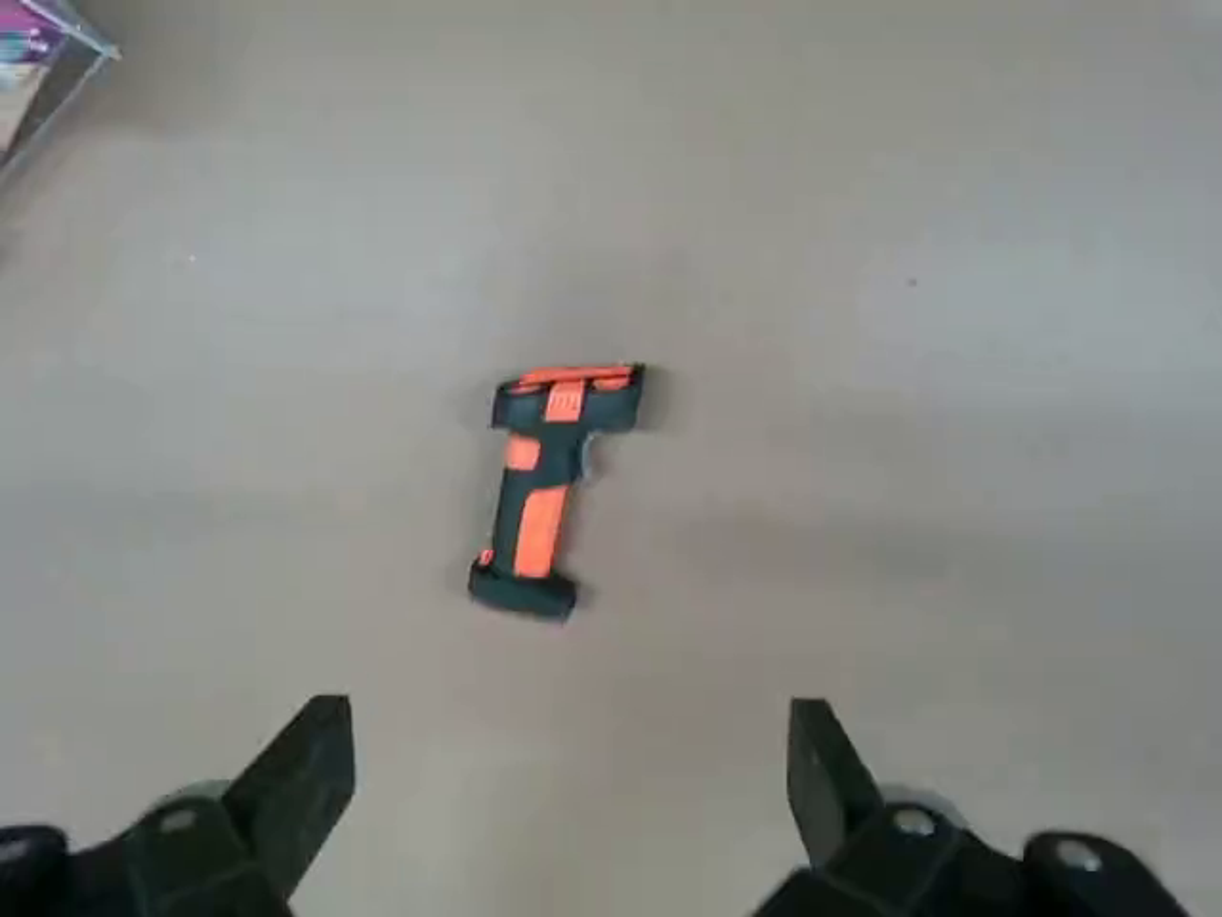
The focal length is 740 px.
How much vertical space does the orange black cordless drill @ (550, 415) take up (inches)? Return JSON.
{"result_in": 2.1}
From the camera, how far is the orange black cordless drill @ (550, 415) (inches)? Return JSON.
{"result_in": 19.3}
